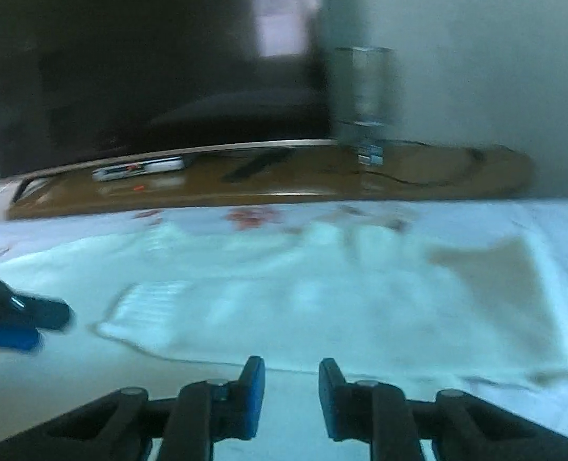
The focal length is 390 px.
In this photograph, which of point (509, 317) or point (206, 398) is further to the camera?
point (509, 317)

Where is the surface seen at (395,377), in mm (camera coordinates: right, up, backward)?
(61, -78, -194)

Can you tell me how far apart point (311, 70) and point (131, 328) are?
699mm

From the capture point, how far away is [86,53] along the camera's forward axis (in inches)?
34.33

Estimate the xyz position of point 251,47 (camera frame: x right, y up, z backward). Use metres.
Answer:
(-0.072, 0.408, -0.799)

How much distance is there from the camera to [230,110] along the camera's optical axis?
875 mm

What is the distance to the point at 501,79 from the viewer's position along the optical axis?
894 millimetres

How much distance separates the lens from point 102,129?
963 mm

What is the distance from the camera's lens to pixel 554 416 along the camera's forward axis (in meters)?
0.151

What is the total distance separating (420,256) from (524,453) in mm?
267

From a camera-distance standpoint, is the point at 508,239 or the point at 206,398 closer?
the point at 206,398

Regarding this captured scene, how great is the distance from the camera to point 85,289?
31.2cm

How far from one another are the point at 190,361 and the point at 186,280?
0.101 meters

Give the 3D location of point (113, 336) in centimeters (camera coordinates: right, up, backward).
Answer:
(-12.1, -7.2, -24.9)

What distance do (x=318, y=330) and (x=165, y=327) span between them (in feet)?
0.344

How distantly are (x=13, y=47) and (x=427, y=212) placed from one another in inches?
48.60

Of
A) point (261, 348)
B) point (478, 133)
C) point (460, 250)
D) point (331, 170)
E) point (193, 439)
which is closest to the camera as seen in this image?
point (193, 439)

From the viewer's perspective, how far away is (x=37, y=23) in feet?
2.780

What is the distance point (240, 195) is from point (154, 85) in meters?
0.381

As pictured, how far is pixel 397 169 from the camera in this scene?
0.845 metres

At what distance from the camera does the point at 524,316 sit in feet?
0.746

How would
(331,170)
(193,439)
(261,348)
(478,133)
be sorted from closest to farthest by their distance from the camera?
(193,439), (261,348), (331,170), (478,133)
